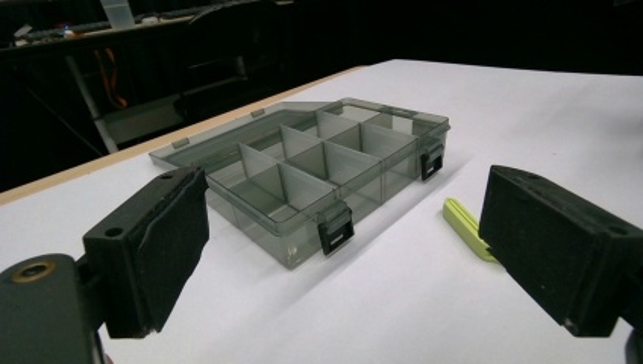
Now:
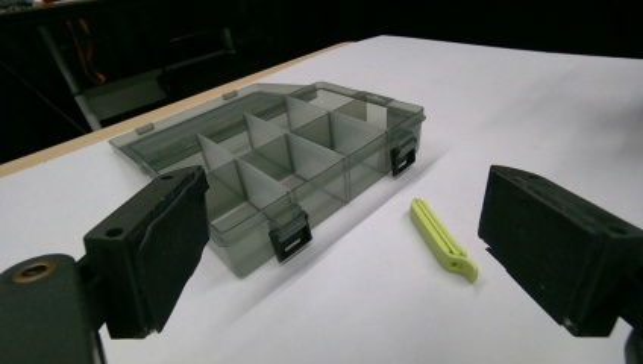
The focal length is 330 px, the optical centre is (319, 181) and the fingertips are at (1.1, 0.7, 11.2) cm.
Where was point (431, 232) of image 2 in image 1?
[467, 226]
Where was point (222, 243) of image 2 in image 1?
[276, 233]
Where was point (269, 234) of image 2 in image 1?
[317, 227]
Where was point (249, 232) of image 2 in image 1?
[299, 225]
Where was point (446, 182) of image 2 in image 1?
[474, 185]
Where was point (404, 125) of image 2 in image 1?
[431, 133]
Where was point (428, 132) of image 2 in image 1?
[450, 143]
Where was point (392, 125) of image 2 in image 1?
[419, 134]
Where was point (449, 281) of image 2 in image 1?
[487, 269]
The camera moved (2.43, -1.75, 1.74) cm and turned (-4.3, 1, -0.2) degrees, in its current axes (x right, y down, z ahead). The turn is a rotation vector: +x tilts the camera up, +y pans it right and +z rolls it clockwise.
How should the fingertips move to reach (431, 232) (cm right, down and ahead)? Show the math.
Same point in image 1: (467, 226)
Lens distortion: small
With the camera's turn undone = (467, 226) rotated by (4.3, -1, 0.2) degrees = (459, 201)
Shift in y = 201 - 232 = -31 px
Pixels from centre = 201 - 181 = 20 px
Depth = (focal length × move down - pixels from centre × move ahead) / shift = (330 × (-1.75) - 20 × 1.74) / (-31) = (-577.5 - 34.8) / (-31) = -612.3 / (-31) = 19.8 cm
Right of the camera = (x - centre x) × depth / focal length = (431 - 319) × 19.8 / 330 = 6.7 cm
Down from the camera = (y - centre y) × depth / focal length = (232 - 181) × 19.8 / 330 = 3.1 cm
Offset = (right, down, depth) - fingertips = (6.7, 3.1, 19.8) - (1.1, 0.7, 11.2) = (5.6, 2.4, 8.6) cm
If I closed now, would that point be between the fingertips? no
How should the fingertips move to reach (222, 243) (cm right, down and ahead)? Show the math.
Same point in image 1: (276, 233)
Lens distortion: small
With the camera's turn undone = (276, 233) rotated by (4.3, -1, 0.2) degrees = (270, 208)
Shift in x = 270 - 222 = 48 px
Pixels from centre = 270 - 319 = -49 px
Depth = (focal length × move right - pixels from centre × move ahead) / shift = (330 × 2.43 - (-49) × 1.74) / 48 = (801.9 - (-85.26)) / 48 = 887.16 / 48 = 18.5 cm
Right of the camera = (x - centre x) × depth / focal length = (222 - 319) × 18.5 / 330 = -5.4 cm
Down from the camera = (y - centre y) × depth / focal length = (243 - 181) × 18.5 / 330 = 3.5 cm
Offset = (right, down, depth) - fingertips = (-5.4, 3.5, 18.5) - (1.1, 0.7, 11.2) = (-6.5, 2.8, 7.3) cm
If I closed now, would that point be between the fingertips? no
